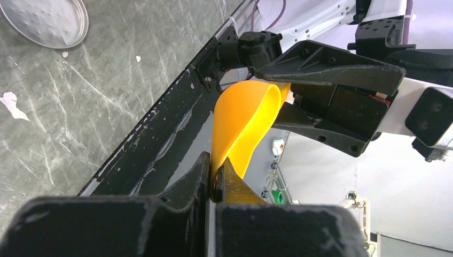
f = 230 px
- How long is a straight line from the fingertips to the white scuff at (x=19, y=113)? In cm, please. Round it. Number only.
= 24
